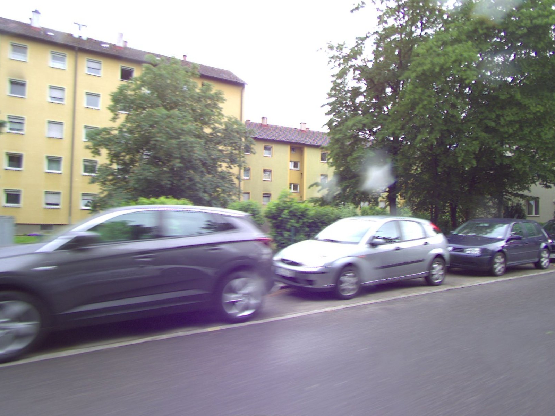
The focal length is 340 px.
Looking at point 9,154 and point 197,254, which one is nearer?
point 197,254

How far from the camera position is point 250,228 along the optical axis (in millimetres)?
4957

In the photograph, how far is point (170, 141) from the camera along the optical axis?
16.5 metres

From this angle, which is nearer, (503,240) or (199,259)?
(199,259)

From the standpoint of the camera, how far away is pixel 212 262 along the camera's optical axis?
14.9ft

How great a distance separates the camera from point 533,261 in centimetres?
1040

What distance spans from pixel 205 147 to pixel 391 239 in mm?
15205

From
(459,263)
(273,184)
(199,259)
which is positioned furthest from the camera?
(273,184)

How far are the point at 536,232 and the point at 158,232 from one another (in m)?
11.1

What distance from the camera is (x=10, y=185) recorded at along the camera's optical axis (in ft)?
83.4

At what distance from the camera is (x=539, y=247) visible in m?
10.5

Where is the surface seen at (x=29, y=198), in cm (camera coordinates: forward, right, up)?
(2600, -1952, 74)

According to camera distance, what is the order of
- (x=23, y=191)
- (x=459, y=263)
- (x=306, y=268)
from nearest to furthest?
1. (x=306, y=268)
2. (x=459, y=263)
3. (x=23, y=191)

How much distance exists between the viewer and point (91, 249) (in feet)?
12.2

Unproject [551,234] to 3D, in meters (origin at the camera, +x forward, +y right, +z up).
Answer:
(12.14, 9.36, -0.87)

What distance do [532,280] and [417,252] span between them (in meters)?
2.92

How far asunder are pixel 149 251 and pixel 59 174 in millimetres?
28254

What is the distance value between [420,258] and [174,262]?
529cm

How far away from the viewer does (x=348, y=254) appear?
247 inches

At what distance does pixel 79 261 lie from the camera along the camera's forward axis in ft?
11.9

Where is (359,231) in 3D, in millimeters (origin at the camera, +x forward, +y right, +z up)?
(8072, 1907, -532)

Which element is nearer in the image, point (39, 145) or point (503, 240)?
point (503, 240)

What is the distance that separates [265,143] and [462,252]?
110ft
